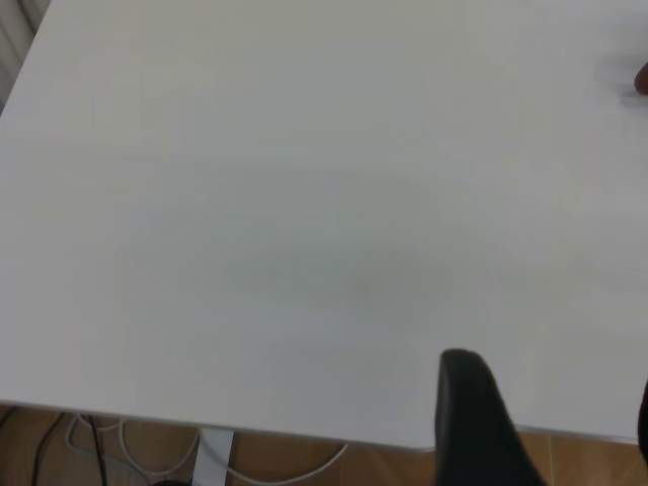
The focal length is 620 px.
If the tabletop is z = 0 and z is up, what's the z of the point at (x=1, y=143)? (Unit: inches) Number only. 0.0
